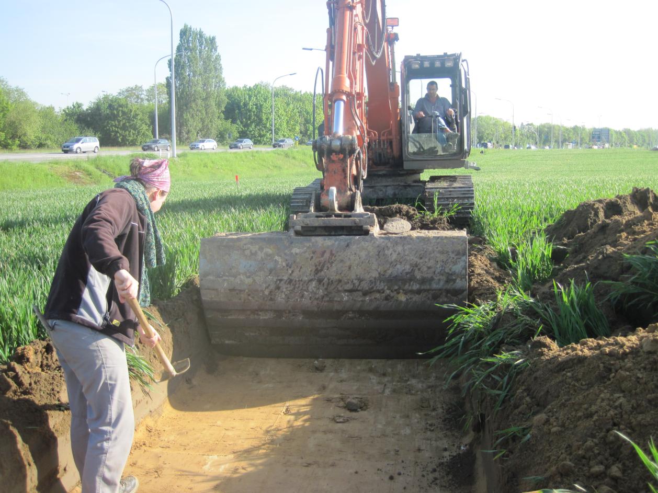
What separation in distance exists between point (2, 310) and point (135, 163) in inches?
63.5

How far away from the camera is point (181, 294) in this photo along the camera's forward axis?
537cm

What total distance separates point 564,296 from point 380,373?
175 cm

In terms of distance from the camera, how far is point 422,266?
502cm

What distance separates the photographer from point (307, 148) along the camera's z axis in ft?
191

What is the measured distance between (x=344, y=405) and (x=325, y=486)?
102cm

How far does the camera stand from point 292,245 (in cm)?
512

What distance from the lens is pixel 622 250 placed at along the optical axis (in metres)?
4.45

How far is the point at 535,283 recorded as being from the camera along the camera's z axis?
530cm

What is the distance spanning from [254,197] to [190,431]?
1044 centimetres

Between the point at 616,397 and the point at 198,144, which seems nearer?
the point at 616,397

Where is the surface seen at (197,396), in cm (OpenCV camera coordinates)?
(-102, 116, 477)

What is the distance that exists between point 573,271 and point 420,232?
1256 millimetres

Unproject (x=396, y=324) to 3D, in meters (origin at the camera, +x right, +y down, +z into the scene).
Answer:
(0.56, 0.66, 5.14)

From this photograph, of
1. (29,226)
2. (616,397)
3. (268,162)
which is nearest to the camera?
(616,397)

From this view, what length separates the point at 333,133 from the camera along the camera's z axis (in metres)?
6.26

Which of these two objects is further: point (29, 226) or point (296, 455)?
point (29, 226)

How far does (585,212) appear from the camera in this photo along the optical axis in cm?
689

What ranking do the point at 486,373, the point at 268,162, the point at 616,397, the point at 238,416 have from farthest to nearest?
the point at 268,162
the point at 238,416
the point at 486,373
the point at 616,397

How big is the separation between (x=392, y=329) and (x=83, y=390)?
276 cm

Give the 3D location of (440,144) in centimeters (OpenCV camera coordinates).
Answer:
(166, -152, 912)

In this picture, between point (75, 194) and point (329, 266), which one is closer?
point (329, 266)

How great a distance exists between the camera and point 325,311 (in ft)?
16.9
